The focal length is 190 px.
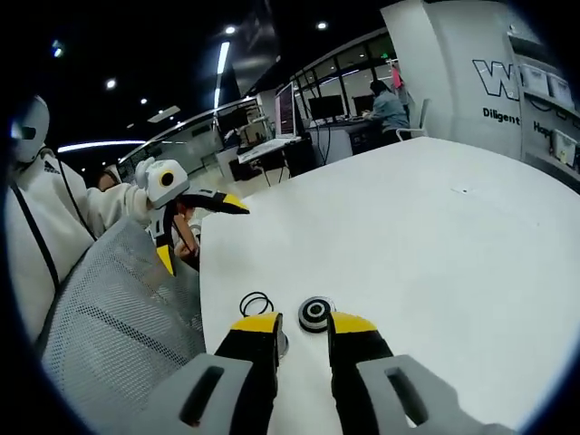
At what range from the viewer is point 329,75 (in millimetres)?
3441

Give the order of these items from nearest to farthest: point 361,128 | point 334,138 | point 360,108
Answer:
1. point 361,128
2. point 334,138
3. point 360,108

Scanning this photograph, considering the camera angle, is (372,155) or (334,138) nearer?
(372,155)

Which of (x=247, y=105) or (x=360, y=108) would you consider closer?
(x=360, y=108)

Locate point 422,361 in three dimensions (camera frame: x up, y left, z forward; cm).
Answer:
(-13.6, -12.2, 12.0)

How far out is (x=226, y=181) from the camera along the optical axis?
3.902 metres

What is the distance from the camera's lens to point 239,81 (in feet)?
2.634

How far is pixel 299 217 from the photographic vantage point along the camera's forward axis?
41.9 cm

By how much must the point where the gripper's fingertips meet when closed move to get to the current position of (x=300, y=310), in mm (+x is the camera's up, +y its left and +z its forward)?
(-38, 1, 77)

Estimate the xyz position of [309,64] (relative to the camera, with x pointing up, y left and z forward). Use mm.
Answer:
(3860, -277, 3515)

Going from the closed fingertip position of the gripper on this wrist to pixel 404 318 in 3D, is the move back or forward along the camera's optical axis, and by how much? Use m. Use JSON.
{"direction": "forward", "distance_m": 0.044}

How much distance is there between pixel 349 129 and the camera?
1871 millimetres

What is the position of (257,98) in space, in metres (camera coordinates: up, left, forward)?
(3.299, 1.069, 4.246)

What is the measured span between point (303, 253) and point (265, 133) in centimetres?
434.4

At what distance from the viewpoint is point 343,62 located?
297.9 centimetres

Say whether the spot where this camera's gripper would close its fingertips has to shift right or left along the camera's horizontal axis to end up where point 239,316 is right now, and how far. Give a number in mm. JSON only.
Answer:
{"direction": "left", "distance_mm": 84}

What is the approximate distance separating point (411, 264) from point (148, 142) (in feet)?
20.039

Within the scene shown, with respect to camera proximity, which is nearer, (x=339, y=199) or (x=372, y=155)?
(x=339, y=199)

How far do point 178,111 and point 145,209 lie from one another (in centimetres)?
518.9

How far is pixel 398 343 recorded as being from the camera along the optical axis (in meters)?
0.148

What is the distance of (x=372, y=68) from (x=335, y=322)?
163.19 inches

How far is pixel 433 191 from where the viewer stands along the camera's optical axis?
364mm

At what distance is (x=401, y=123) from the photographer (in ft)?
5.296

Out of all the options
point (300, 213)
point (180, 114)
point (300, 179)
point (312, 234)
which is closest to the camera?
point (312, 234)

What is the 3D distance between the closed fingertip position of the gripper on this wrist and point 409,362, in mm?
88

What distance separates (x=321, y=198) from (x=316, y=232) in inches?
5.52

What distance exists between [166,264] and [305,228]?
25.7cm
